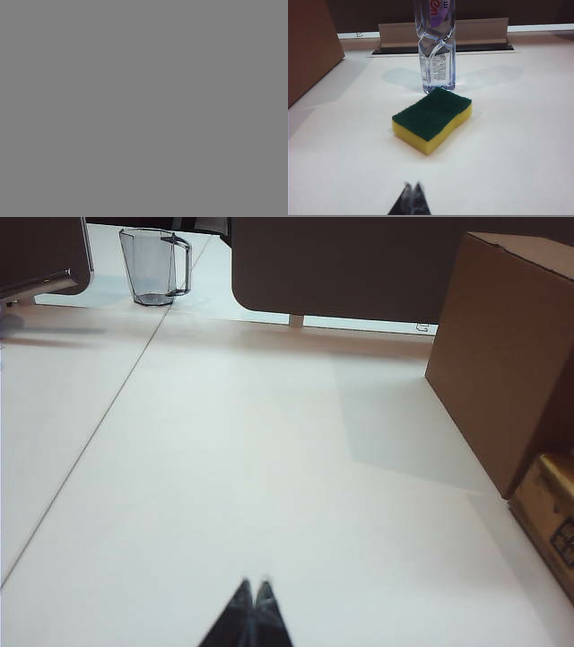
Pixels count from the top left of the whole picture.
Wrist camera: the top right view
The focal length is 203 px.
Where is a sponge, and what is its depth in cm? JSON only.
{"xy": [431, 118], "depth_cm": 28.2}
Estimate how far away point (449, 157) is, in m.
0.26
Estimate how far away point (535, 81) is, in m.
0.39
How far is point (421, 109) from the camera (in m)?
0.30
